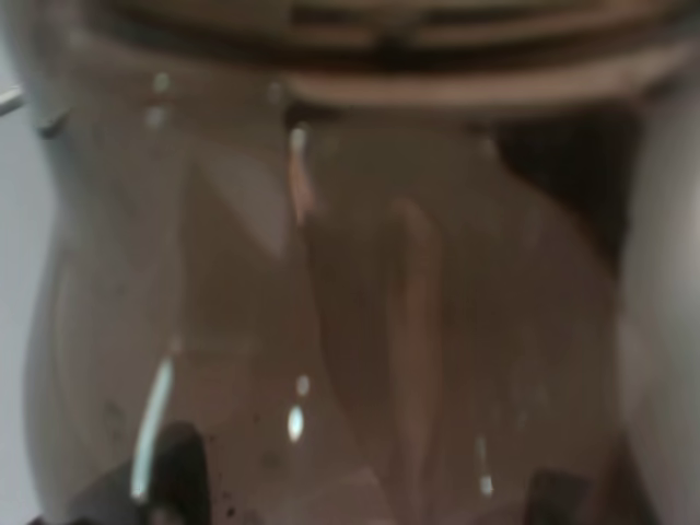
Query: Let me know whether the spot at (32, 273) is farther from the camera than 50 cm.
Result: No
